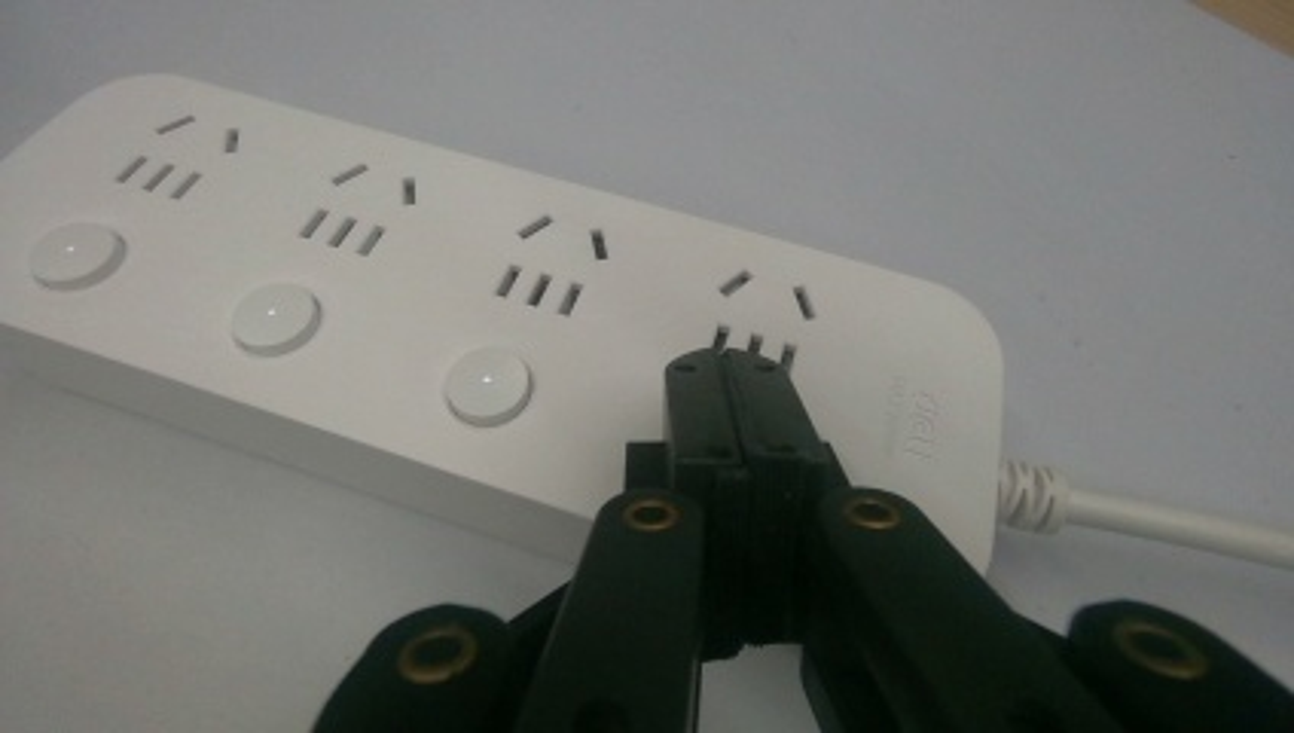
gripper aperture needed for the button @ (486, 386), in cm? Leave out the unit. 1.4
